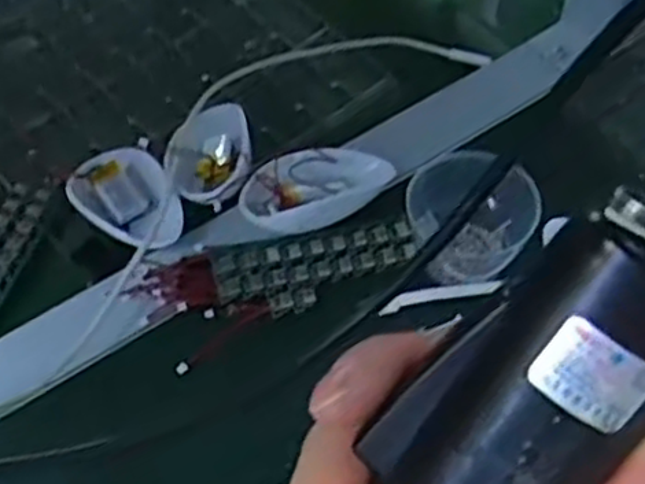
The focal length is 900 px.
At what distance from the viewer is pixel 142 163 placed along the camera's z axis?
512 millimetres

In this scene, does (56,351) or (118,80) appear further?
(118,80)

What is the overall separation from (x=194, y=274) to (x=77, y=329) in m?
0.066

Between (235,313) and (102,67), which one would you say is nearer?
(235,313)

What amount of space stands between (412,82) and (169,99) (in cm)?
15.5

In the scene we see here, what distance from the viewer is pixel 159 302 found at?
18.24 inches

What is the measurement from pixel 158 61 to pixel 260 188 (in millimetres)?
154

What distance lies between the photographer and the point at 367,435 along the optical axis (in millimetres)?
205

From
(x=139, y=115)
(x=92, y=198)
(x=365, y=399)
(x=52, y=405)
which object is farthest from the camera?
(x=139, y=115)

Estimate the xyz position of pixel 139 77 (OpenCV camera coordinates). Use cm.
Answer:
(-11.7, -10.5, 57.3)

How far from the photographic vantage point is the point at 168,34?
60.0 cm

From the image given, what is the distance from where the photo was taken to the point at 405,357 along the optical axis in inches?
8.16

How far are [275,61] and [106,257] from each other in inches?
6.92

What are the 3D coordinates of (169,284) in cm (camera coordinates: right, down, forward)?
(-8.0, 2.2, 46.7)

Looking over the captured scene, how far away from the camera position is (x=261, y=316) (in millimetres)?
461

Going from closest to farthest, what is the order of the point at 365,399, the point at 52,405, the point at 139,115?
1. the point at 365,399
2. the point at 52,405
3. the point at 139,115

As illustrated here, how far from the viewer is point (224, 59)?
0.585m

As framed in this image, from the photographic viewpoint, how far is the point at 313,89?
0.576 m

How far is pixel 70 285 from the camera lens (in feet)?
1.594

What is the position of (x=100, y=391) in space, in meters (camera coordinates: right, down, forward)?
(-0.113, 0.076, 0.453)

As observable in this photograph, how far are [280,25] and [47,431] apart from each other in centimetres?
31.1

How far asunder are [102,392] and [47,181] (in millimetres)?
144

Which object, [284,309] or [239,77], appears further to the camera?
[239,77]
